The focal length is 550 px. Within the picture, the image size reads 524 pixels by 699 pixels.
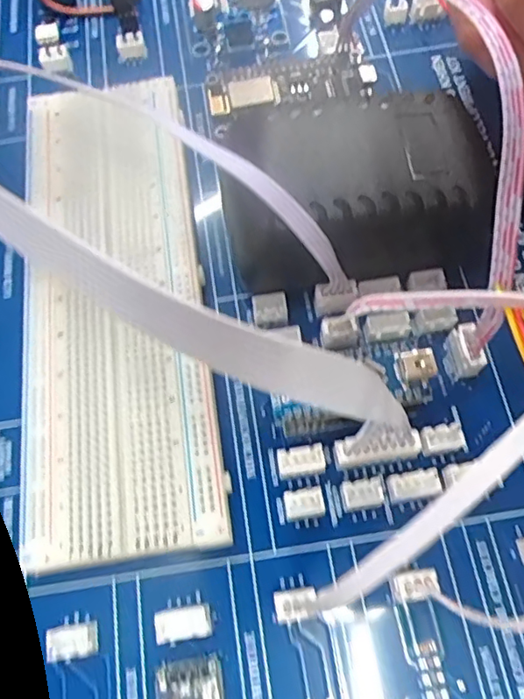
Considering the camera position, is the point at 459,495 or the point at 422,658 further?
the point at 422,658

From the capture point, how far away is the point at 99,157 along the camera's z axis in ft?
0.63

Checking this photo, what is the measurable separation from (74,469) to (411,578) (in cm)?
9.3

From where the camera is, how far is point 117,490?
0.15m

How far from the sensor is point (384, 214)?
5.90 inches

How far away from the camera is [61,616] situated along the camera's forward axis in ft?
0.48

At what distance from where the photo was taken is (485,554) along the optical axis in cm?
14.8

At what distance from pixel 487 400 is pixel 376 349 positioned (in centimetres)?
3.8

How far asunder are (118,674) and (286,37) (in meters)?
0.23

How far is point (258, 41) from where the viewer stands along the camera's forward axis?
220mm

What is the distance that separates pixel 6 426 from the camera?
0.546 feet

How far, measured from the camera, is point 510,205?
0.13 meters

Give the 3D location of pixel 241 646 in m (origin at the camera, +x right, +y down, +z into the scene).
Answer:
(-0.005, 0.076, 0.142)

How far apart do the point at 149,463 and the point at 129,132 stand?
117mm

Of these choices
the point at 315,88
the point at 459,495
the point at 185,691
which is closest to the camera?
the point at 459,495

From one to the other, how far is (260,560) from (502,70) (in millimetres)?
132

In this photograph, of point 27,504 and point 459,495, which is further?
point 27,504

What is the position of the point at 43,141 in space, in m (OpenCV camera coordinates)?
(-0.077, -0.073, 0.195)

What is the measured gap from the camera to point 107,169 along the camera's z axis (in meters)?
0.19

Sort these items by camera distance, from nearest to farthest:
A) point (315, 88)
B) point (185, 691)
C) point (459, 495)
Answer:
point (459, 495) < point (185, 691) < point (315, 88)

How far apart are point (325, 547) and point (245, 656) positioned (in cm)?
3.4

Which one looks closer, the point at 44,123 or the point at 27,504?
the point at 27,504

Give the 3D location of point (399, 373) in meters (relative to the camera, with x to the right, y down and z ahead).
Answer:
(0.038, 0.007, 0.155)
